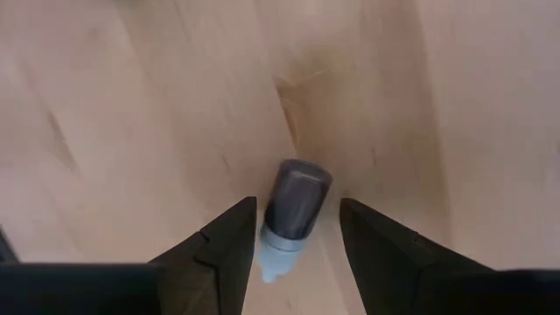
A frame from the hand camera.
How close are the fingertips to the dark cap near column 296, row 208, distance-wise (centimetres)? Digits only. 1.3
